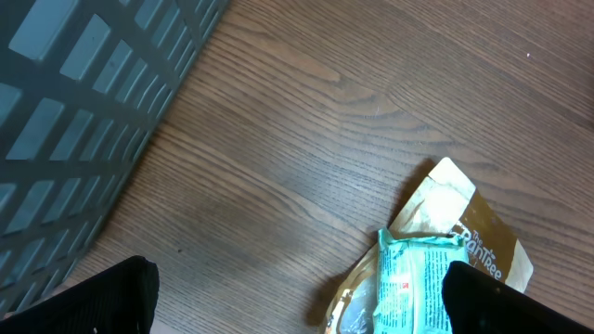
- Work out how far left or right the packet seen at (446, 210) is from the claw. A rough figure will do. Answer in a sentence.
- For the fingers to line up with the packet seen at (446, 210), the hand should shift 13 cm right.
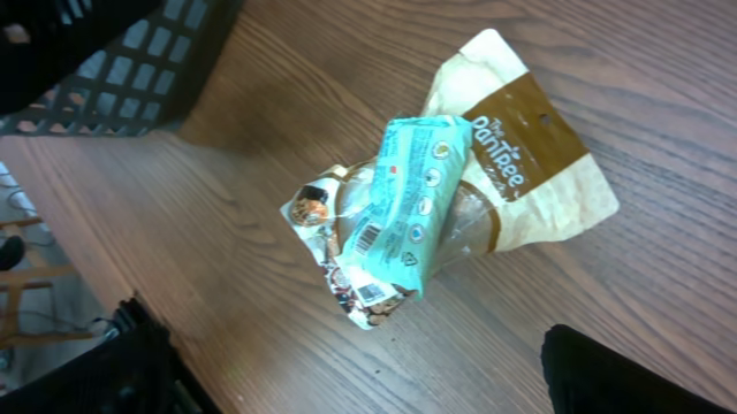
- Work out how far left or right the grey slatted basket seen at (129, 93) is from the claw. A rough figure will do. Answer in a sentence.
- For the fingers to line up with the grey slatted basket seen at (129, 93), the hand should shift 22 cm left.
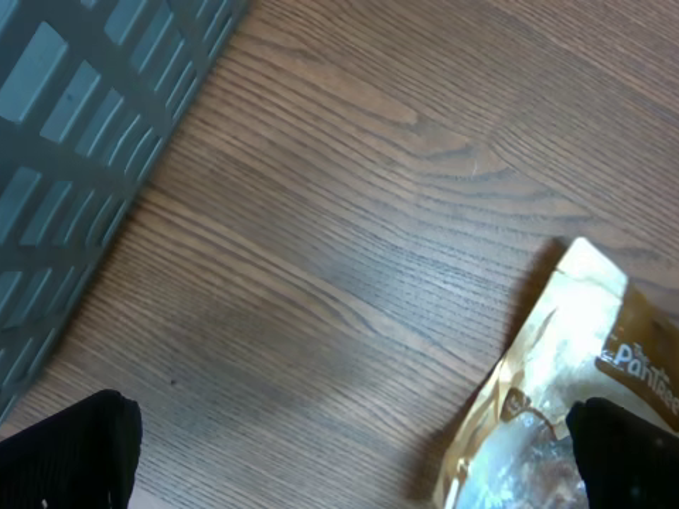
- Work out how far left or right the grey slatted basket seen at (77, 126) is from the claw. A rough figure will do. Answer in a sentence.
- For the fingers to line up with the grey slatted basket seen at (77, 126), the hand should shift 10 cm left.
